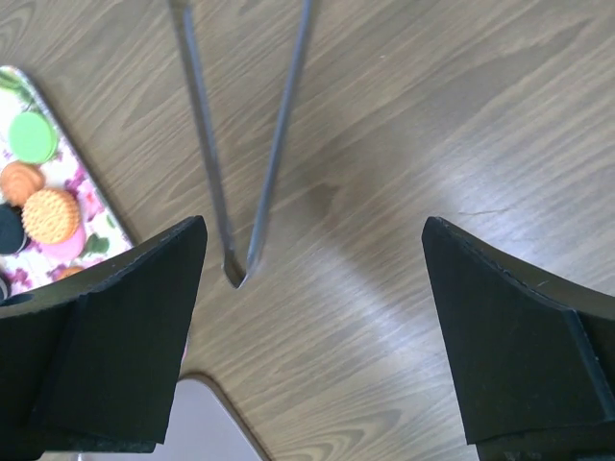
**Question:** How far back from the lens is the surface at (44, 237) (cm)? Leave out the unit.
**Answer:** 30.8

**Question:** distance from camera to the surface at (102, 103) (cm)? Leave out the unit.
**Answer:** 31.9

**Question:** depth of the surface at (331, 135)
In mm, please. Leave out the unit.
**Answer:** 282

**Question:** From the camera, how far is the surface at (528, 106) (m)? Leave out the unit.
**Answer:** 0.256

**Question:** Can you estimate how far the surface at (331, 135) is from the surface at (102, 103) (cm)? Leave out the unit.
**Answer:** 20.1

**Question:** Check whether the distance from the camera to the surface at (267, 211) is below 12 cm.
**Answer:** no

